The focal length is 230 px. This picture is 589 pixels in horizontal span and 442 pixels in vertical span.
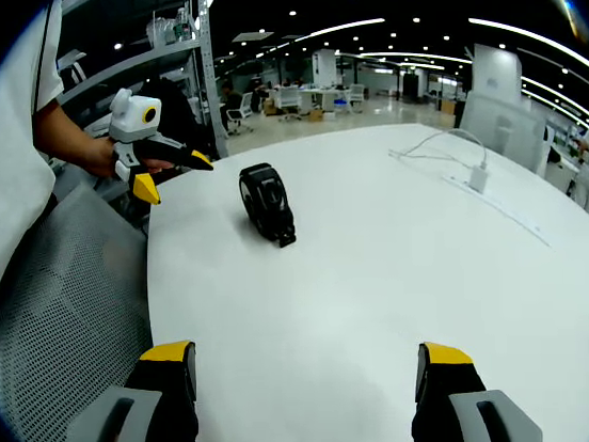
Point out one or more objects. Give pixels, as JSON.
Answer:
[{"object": "grey mesh floor", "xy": [69, 315]}]

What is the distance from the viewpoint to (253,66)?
463.0 cm

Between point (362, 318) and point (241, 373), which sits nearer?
point (241, 373)

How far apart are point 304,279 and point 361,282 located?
5.9 centimetres

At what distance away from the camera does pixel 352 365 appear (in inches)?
5.94

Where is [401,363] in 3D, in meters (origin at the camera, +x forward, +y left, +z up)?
(0.144, -0.088, -0.117)

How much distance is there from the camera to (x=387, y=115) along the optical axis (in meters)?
3.711

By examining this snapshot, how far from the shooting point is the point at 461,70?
323.3 centimetres

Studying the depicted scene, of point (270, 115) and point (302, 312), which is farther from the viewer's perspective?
point (270, 115)

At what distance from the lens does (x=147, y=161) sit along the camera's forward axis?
0.304 metres

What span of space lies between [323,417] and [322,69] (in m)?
6.046

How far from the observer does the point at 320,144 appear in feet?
1.865

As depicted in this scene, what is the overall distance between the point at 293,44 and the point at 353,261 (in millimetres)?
6106

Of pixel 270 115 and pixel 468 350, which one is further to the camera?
pixel 270 115

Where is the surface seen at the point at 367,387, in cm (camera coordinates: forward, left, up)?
(13.4, -5.5, -12.8)

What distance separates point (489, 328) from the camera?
0.472 ft

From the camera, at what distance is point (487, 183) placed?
0.373 metres

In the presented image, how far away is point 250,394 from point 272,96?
16.904 feet
